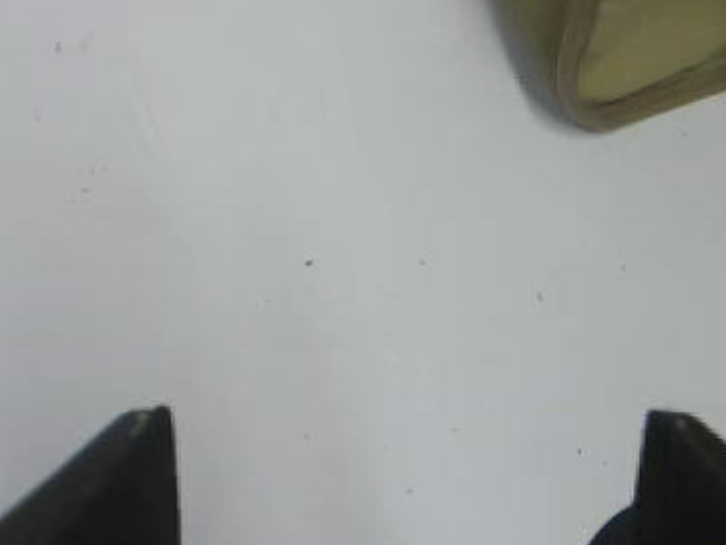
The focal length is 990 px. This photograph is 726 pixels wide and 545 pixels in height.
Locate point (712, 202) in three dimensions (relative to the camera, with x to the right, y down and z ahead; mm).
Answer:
(132, -27, 369)

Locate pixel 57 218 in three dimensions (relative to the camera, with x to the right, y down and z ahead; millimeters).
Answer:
(-112, -20, 367)

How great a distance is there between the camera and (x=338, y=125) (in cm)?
38.3

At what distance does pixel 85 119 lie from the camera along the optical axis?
38.5cm

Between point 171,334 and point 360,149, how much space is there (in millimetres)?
100

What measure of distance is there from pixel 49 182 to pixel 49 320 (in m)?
0.056

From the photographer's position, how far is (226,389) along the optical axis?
0.340 meters

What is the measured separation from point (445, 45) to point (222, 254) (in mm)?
127

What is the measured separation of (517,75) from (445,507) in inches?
6.85

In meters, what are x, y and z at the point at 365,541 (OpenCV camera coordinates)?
(0.001, 0.085, 0.319)

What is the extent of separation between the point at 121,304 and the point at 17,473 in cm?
6.5

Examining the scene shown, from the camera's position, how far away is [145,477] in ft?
0.349

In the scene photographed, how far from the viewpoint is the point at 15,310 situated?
352mm

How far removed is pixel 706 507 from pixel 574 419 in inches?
9.65

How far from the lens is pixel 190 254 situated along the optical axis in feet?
1.184

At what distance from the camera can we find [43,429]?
13.17 inches

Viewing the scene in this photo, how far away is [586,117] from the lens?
37.0 centimetres

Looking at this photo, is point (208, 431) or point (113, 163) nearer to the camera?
point (208, 431)

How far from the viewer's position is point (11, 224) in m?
0.366

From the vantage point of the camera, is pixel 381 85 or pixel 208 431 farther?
pixel 381 85
